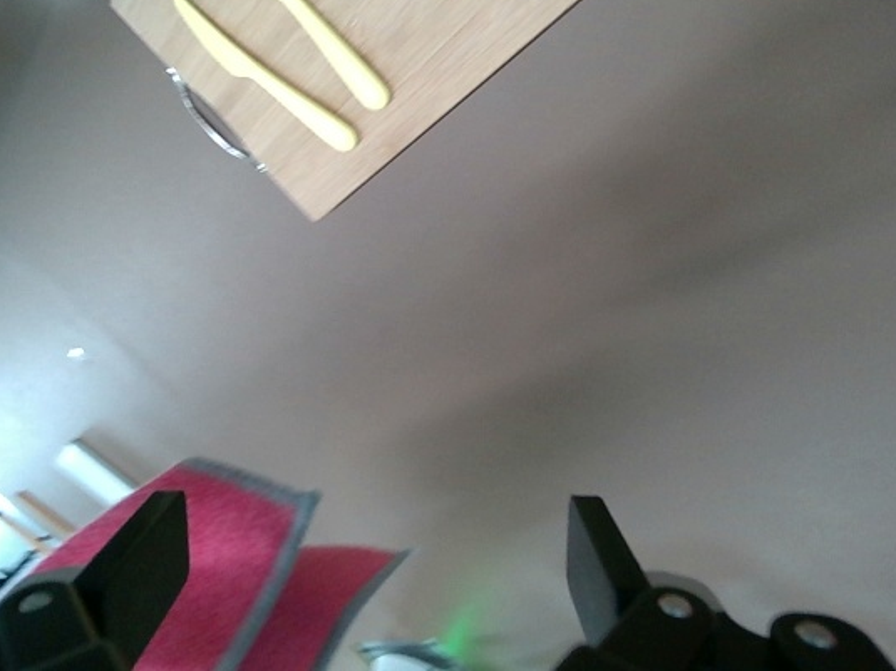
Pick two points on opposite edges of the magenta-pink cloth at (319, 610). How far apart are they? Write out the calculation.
Real size ≈ 3.2 cm
Endpoints: (285, 586), (345, 629)
Size in pixels = sqrt((345 - 285)^2 + (629 - 586)^2) = 74 px
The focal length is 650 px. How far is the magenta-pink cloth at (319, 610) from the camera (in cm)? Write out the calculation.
Depth = focal length * real size / size in pixels = 650 * 3.2 / 74 = 28.1 cm
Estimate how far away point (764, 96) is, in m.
0.39
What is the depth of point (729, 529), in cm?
60.4
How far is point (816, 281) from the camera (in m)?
0.44
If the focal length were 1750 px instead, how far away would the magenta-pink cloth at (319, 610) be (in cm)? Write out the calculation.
Depth = focal length * real size / size in pixels = 1750 * 3.2 / 74 = 75.7 cm
